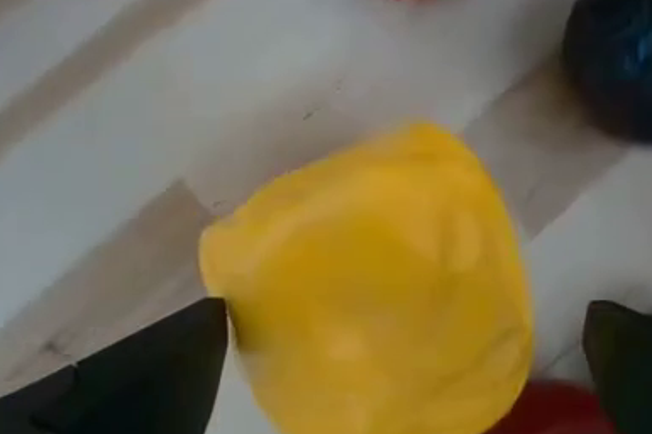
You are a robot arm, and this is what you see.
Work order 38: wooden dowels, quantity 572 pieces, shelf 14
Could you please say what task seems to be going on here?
The gripper seems to be picking up or releasing a yellow object over a wooden surface.
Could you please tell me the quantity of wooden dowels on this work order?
572 pieces
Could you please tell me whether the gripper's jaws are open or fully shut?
The jaws are open, with a gap between them.
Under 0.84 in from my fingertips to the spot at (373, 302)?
yes
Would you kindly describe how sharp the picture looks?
The picture is rather soft and blurry.
